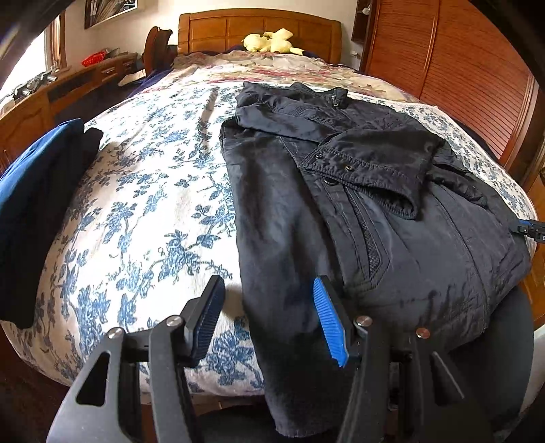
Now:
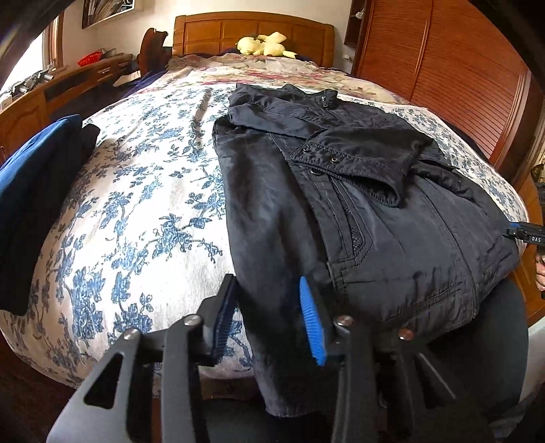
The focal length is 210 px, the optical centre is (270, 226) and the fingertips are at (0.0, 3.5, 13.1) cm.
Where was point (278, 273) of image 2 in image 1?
[292, 301]
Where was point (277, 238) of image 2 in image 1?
[290, 261]
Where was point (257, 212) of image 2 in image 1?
[268, 230]
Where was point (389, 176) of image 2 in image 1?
[406, 186]
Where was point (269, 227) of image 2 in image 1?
[282, 248]
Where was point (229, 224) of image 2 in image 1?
[239, 245]
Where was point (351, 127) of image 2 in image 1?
[363, 130]
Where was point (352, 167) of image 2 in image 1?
[368, 177]
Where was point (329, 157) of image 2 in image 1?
[343, 165]
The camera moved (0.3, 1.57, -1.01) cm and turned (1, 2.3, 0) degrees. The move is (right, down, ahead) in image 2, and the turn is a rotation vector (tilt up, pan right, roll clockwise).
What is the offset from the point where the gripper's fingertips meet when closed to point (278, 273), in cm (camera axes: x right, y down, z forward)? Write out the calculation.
In image 1: (292, 301)
Lens distortion: too large to triangulate
Depth by eye: about 12.1 cm
Right of the camera = (x - centre x) * depth / focal length = (278 - 270) * 12.1 / 210 = 0.5 cm
Down from the camera = (y - centre y) * depth / focal length = (273 - 226) * 12.1 / 210 = 2.7 cm
Offset = (right, down, depth) - fingertips = (0.5, 2.7, 12.1) - (0.0, 3.5, 13.1) = (0.5, -0.8, -1.0) cm
Between the fingers? yes
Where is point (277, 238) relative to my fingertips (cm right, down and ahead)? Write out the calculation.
In image 1: (290, 261)
Lens distortion: small
Corrected for the turn = (290, 261) rotated by (-1, -2.3, 0) degrees = (282, 265)
Shift in y = 265 - 238 = 27 px
Pixels from centre = 265 - 226 = 39 px
Depth = (focal length * move down - pixels from centre * move ahead) / shift = (210 * 1.57 - 39 * (-1.01)) / 27 = (329.7 - (-39.39)) / 27 = 369.09 / 27 = 13.7 cm
Right of the camera = (x - centre x) * depth / focal length = (277 - 270) * 13.7 / 210 = 0.5 cm
Down from the camera = (y - centre y) * depth / focal length = (238 - 226) * 13.7 / 210 = 0.8 cm
Offset = (right, down, depth) - fingertips = (0.5, 0.8, 13.7) - (0.0, 3.5, 13.1) = (0.5, -2.7, 0.6) cm
Between the fingers? no
